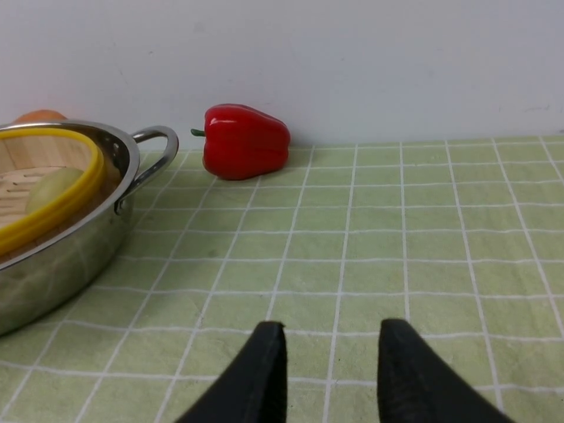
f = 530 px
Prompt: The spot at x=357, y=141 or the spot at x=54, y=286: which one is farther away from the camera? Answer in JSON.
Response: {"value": "spot at x=357, y=141"}

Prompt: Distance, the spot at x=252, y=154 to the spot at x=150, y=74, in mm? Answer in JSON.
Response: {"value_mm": 144}

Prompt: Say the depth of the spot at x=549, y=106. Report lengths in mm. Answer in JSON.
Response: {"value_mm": 529}

